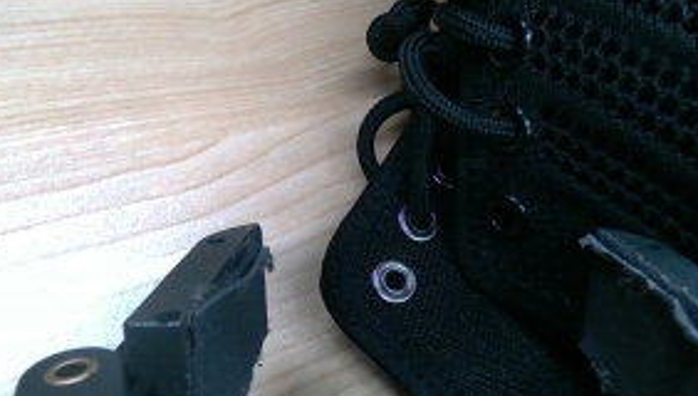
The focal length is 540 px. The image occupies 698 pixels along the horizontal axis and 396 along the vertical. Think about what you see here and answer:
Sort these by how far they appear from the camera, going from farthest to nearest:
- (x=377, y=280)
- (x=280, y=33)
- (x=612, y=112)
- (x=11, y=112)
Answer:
1. (x=280, y=33)
2. (x=11, y=112)
3. (x=377, y=280)
4. (x=612, y=112)

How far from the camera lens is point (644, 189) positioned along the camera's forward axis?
0.095m

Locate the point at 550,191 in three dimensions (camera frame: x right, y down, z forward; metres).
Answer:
(0.042, -0.001, 0.109)

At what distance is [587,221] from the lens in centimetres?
10.3

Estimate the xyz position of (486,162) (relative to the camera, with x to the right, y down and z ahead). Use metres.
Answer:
(0.031, -0.008, 0.118)

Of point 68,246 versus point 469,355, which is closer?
point 469,355

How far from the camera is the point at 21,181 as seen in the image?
5.38 inches

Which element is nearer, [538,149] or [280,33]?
[538,149]

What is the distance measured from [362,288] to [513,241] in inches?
1.48

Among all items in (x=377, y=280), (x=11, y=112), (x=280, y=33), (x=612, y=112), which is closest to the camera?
(x=612, y=112)

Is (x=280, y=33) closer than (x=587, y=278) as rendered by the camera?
No

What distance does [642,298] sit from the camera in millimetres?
79

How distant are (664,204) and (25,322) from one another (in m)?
0.133

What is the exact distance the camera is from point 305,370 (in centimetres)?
12.3

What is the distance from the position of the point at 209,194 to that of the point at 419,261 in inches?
2.36

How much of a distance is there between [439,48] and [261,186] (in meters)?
0.058

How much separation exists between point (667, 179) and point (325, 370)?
82mm

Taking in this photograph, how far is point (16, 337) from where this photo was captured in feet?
0.384

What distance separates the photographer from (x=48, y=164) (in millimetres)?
140

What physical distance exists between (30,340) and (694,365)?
0.125m

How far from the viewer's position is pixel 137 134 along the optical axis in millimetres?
150

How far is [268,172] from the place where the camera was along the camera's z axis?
0.491 feet

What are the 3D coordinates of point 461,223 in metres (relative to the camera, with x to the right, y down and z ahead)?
(0.026, 0.006, 0.121)
